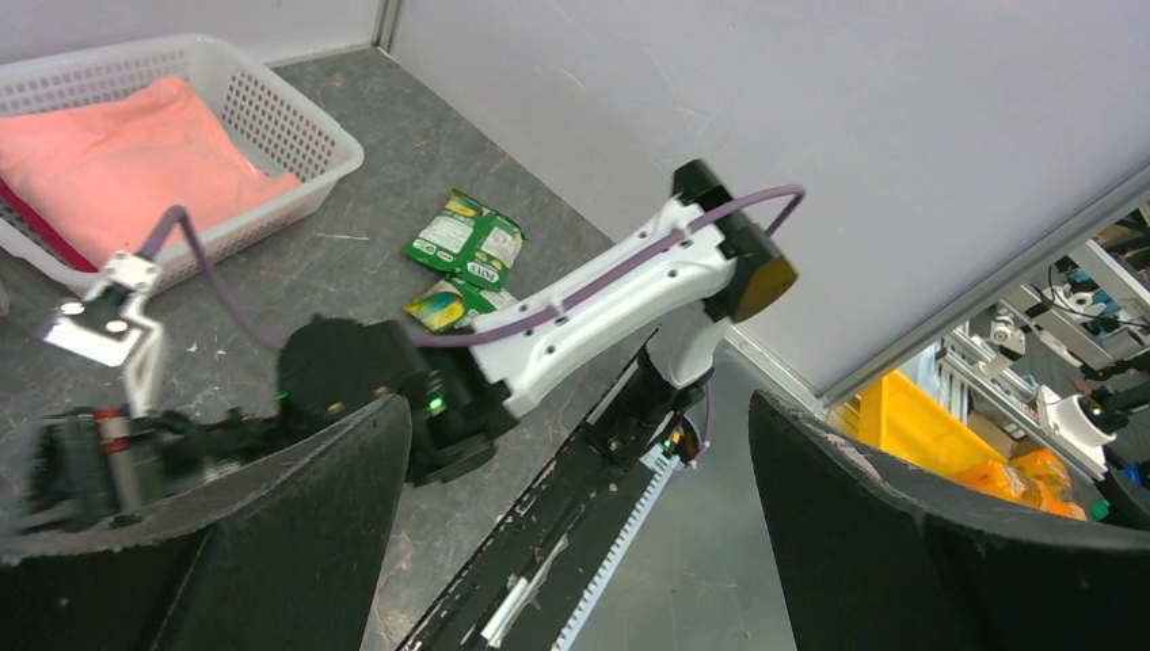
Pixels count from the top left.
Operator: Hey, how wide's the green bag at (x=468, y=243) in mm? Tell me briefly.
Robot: My estimate is 121mm.
